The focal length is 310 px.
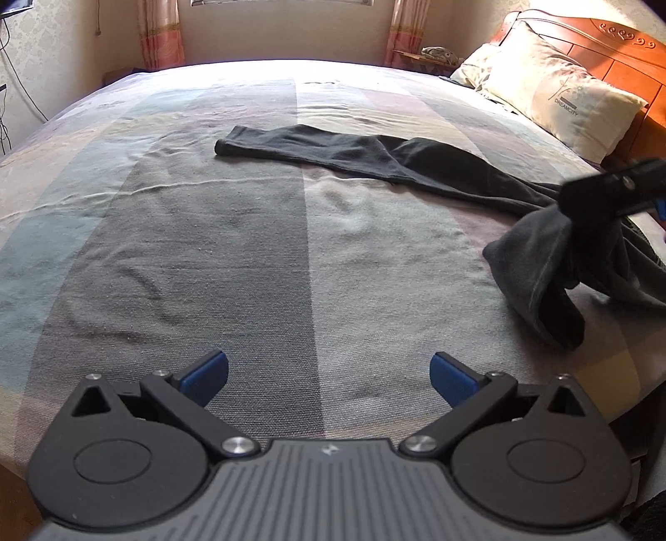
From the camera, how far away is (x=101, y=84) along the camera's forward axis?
4.899ft

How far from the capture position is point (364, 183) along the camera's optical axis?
1.162ft

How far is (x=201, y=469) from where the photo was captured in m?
0.05

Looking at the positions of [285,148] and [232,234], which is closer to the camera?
[232,234]

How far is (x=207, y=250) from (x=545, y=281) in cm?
27.4

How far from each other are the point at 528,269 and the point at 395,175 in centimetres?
21.9

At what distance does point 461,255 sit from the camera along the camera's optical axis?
28.9 cm

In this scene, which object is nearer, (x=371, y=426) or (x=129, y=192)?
(x=371, y=426)

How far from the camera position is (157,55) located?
5.141 feet

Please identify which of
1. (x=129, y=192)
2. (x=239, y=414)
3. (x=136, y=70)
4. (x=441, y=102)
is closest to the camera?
(x=239, y=414)

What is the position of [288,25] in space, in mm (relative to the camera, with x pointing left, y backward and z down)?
(318, -1763, -1961)

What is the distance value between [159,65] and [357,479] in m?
2.61

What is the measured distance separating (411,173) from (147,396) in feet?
1.31

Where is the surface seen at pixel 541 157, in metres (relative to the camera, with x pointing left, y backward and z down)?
(-0.515, -0.585, -0.303)

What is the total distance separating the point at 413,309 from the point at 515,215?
0.814 ft

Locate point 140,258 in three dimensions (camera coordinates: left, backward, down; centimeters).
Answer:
(17.2, -24.3, -2.1)

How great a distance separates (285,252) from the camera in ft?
0.86

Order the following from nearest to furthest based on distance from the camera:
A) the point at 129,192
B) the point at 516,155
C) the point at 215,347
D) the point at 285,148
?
1. the point at 215,347
2. the point at 129,192
3. the point at 285,148
4. the point at 516,155

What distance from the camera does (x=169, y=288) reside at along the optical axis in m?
0.23

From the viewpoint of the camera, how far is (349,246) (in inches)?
10.87

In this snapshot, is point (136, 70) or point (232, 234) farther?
point (136, 70)

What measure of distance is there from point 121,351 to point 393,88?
0.98 metres

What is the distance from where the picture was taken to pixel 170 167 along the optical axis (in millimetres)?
357
